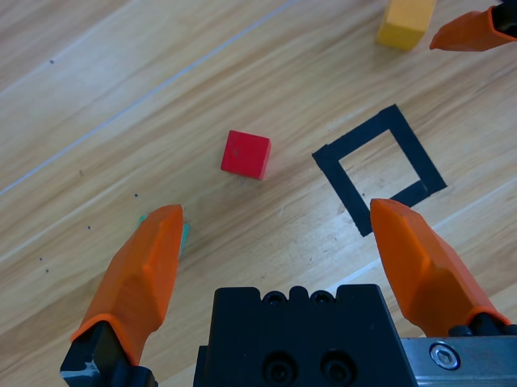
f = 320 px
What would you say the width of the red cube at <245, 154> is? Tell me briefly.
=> Somewhere near 43 mm.
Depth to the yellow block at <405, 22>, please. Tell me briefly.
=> Close to 294 mm.
